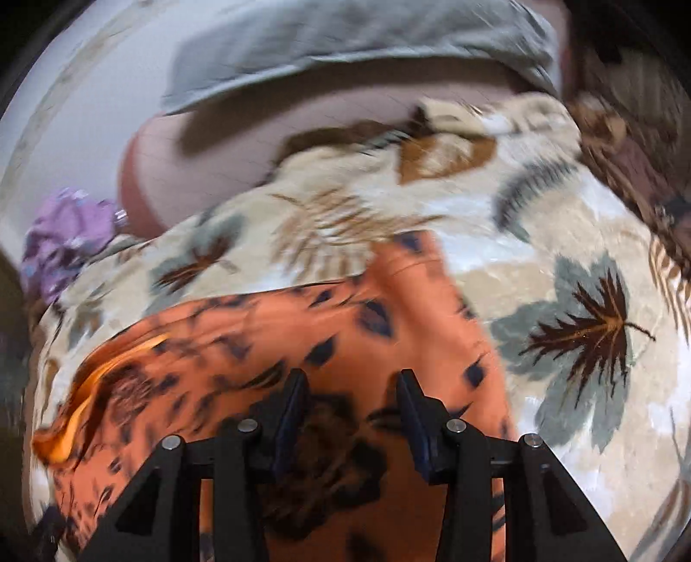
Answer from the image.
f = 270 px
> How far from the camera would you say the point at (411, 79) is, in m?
Estimated at 0.258 meters.
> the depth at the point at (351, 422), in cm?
Depth: 10.9 centimeters.
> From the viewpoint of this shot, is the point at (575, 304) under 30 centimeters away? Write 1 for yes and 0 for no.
1
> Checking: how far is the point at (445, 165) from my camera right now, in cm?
I'd say 26.0 centimeters.
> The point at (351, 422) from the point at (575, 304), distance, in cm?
I get 16.8 centimeters.
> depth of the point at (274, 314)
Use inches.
Its depth is about 6.2 inches.
